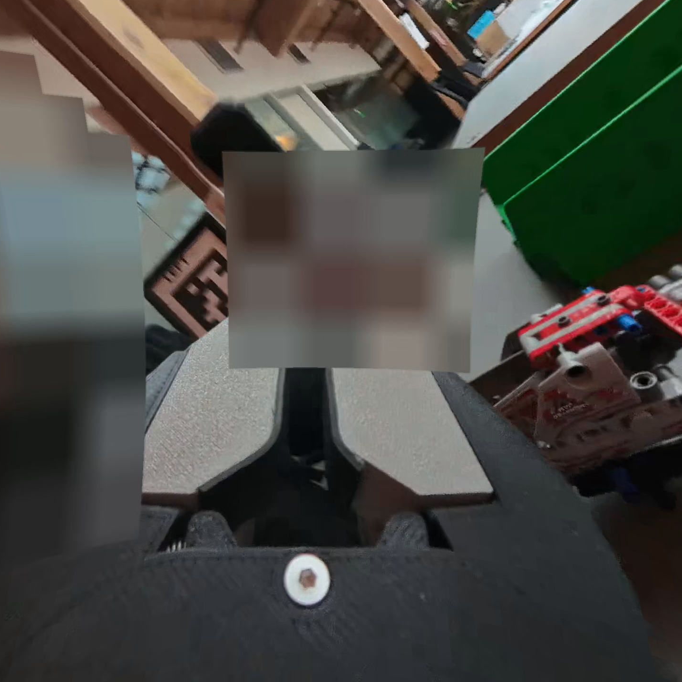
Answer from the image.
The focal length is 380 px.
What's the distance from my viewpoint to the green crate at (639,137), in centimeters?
27.0 cm
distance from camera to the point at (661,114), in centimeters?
26.1 cm
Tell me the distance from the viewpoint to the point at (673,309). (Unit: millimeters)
168 mm
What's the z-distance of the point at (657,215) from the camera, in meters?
0.302 m
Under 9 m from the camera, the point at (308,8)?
Yes
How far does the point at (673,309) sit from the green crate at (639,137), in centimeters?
17.3 cm
